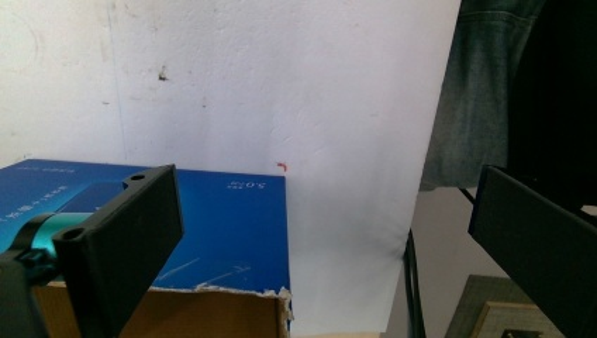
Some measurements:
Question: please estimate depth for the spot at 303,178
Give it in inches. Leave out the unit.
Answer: 12.2

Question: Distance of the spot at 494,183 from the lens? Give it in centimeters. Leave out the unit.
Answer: 8.7

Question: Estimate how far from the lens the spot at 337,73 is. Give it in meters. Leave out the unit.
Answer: 0.276

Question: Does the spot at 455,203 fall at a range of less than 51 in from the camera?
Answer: Yes

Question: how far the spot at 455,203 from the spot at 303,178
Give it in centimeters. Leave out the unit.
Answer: 87.8

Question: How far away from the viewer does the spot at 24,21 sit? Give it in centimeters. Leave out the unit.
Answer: 24.8

